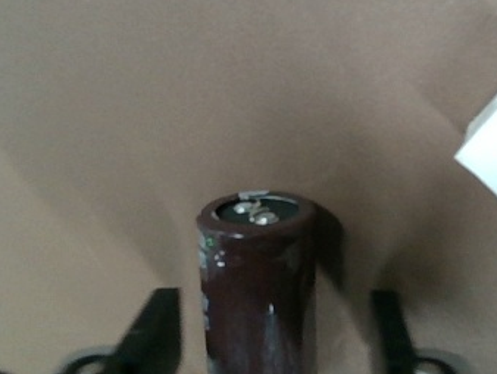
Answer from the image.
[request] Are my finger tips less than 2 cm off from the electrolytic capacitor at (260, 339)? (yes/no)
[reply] No
